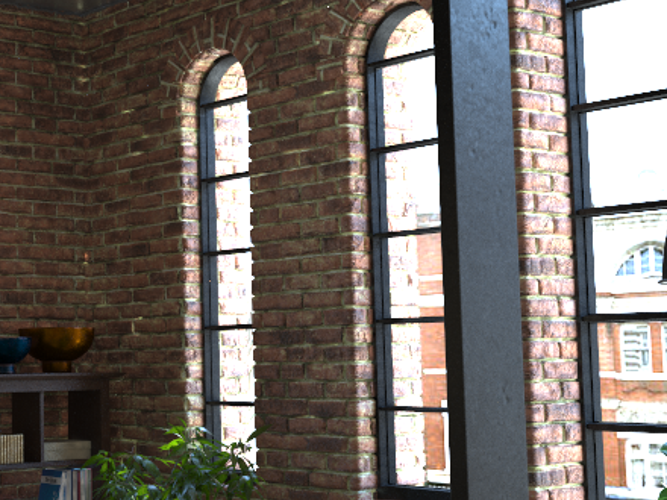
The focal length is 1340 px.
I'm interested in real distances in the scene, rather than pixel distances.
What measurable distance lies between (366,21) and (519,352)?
4.27 m

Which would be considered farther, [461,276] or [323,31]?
[323,31]

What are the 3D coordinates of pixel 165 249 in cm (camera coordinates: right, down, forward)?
(-69, 0, 562)

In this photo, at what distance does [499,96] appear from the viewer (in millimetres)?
776

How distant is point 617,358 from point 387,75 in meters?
1.29

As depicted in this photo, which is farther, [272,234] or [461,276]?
[272,234]

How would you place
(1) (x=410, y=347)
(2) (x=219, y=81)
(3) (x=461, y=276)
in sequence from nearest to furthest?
(3) (x=461, y=276)
(1) (x=410, y=347)
(2) (x=219, y=81)

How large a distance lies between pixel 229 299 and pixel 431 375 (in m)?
1.06

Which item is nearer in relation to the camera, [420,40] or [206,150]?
[420,40]

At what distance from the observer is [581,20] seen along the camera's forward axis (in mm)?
4647

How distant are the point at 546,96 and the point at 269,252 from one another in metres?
1.22

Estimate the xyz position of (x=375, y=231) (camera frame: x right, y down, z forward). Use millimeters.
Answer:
(143, -69, 4985)

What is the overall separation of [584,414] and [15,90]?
2797 millimetres

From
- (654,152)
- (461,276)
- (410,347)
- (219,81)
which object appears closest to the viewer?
(461,276)

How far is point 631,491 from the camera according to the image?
4.47 meters

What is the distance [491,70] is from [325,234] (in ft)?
13.9

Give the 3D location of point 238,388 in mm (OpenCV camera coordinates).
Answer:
(-380, 564, 5485)

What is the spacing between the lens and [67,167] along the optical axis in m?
5.98

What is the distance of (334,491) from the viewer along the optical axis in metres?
4.94

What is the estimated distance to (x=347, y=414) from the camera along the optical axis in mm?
4903

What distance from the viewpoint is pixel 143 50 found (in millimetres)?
5774

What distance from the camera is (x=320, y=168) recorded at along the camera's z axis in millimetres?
5022

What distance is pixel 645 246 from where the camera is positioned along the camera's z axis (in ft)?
14.7
